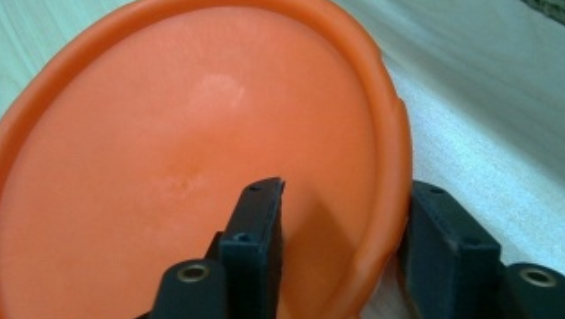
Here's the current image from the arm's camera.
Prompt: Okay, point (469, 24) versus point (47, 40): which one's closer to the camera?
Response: point (469, 24)

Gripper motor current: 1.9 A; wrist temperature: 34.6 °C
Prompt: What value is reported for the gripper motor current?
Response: 1.9 A

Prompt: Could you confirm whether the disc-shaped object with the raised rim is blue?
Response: No, it is orange.

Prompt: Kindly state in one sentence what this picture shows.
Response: The picture shows the black fingers of a gripper on either side of the rim of a round, orange, plate-like object.

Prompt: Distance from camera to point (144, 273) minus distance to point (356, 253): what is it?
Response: 2.8 centimetres

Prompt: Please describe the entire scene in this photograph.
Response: A close view shows a round orange object with a raised, rounded rim, positioned between two dark gripper fingers. Beneath and around it are pale surfaces, one of which has a faint wood-like grain. A small dark patch is partly visible in the upper right corner.

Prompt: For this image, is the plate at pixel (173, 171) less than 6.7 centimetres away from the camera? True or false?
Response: false

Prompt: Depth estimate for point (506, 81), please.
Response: 12.0 centimetres

